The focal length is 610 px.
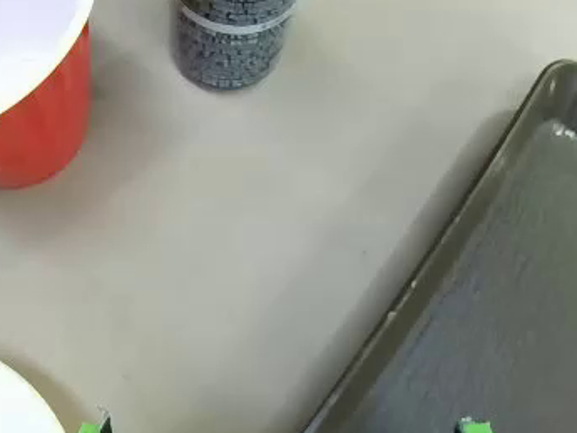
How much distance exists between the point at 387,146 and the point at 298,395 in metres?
0.12

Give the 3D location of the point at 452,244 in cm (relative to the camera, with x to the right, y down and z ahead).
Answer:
(7.4, 1.2, 26.9)

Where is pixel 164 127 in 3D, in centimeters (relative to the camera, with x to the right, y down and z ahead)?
(-5.5, -4.0, 26.6)

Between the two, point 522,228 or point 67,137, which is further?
point 522,228

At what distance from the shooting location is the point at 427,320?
259 millimetres

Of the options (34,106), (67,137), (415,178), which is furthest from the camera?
(415,178)

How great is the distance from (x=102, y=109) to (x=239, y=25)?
84 millimetres

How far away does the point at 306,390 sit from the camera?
247mm

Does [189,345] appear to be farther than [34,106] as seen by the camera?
Yes

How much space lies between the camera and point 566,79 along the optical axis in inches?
11.03

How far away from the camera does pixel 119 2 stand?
0.28 m

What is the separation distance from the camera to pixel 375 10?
0.30 metres

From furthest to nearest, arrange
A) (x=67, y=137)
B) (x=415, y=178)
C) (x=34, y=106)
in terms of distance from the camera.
(x=415, y=178)
(x=67, y=137)
(x=34, y=106)

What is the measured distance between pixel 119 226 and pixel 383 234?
11.6cm

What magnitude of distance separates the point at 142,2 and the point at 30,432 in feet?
0.67

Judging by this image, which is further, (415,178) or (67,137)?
(415,178)

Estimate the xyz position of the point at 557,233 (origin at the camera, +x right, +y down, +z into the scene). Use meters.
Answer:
(0.133, 0.007, 0.281)

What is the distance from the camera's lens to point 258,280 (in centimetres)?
25.6

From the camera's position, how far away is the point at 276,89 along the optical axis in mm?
278

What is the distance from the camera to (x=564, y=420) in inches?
10.13

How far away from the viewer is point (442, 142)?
0.935 ft

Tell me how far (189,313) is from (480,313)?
0.425ft

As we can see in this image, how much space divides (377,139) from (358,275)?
6.5 centimetres
